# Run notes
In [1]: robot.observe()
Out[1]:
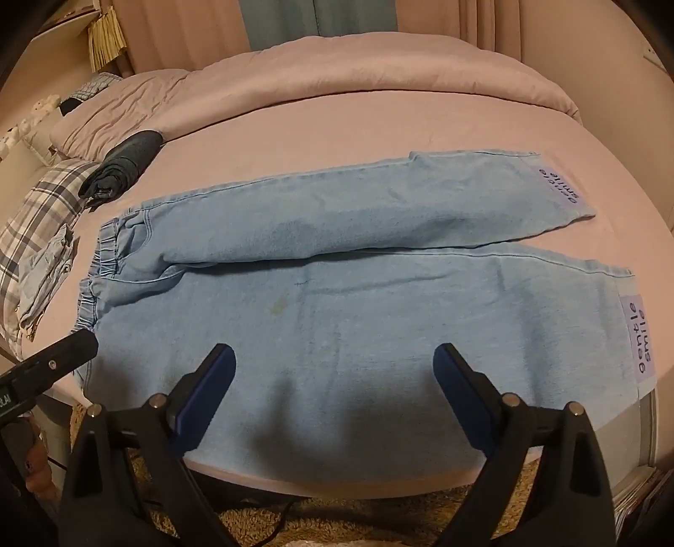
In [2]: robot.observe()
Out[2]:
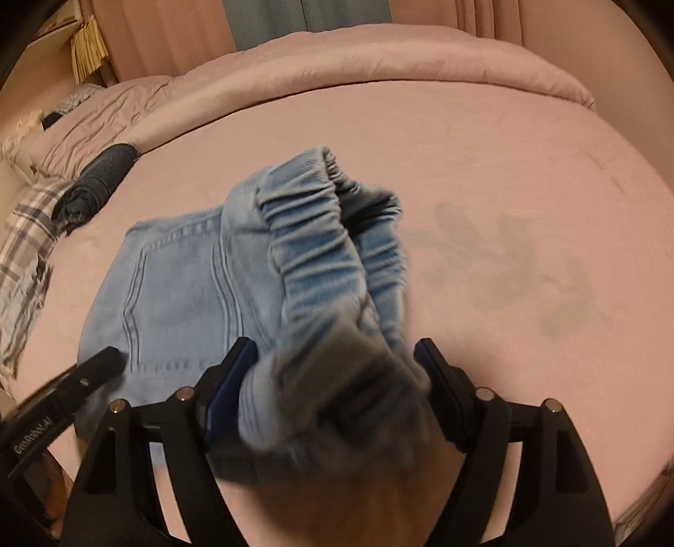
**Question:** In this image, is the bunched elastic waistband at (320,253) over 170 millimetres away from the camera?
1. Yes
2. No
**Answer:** 2

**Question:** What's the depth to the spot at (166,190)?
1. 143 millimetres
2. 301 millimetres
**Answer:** 2

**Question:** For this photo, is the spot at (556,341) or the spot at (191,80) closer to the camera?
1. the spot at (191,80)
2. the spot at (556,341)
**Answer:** 2

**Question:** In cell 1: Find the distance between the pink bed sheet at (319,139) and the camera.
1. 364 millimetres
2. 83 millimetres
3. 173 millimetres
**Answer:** 1

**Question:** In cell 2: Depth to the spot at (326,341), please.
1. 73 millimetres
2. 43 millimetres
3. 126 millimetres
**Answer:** 1

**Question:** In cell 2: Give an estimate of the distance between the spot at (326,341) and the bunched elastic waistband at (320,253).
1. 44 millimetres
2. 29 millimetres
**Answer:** 2

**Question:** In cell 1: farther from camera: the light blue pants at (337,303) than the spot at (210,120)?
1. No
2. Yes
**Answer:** 1

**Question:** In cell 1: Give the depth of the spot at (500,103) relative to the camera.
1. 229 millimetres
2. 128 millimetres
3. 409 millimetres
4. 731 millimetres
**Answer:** 3

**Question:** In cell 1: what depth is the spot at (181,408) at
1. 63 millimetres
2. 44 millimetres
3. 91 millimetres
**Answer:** 1

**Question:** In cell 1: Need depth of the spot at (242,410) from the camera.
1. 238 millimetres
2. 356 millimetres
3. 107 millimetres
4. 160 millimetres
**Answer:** 4

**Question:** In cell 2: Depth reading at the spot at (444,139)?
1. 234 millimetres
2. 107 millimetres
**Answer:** 1

